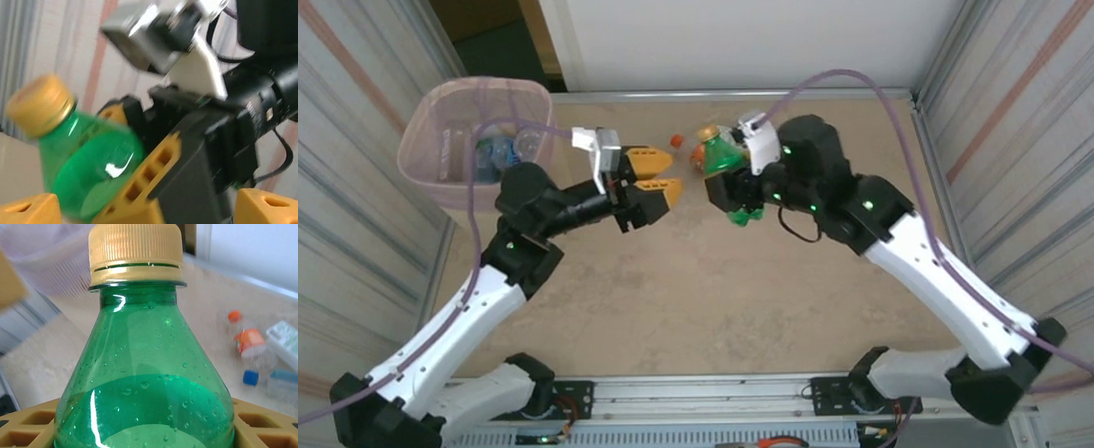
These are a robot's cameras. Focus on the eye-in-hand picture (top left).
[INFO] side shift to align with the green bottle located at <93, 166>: 2.6 cm left
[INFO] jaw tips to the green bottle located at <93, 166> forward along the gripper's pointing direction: 5.0 cm
